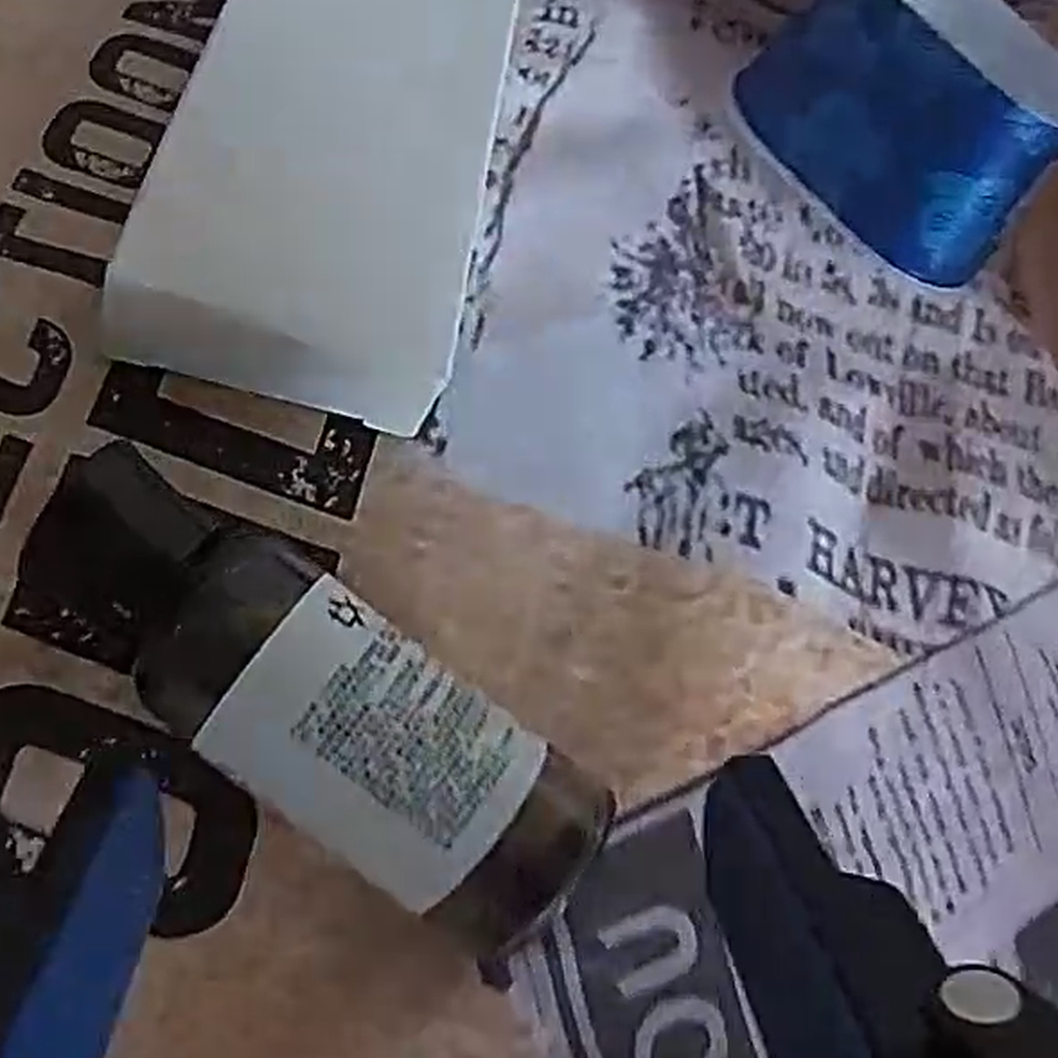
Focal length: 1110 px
Figure out the length of the small dark bottle. Answer in inches.

3.0 inches

Measure the width of the small dark bottle from the image. Answer in inches.

1.0 inches

I want to know how far the small dark bottle is from the camera. Answer in inches.

4.7 inches

